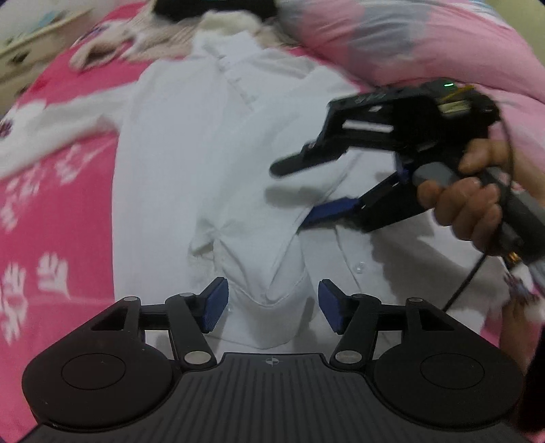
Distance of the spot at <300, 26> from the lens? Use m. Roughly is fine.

0.49 m.

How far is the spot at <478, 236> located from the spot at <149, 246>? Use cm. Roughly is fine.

24 cm.

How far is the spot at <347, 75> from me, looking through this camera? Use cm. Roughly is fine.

49 cm.

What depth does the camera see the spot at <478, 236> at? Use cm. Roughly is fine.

13 cm.

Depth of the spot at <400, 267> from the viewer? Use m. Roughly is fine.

0.23 m.

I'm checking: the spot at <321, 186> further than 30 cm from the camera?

No.

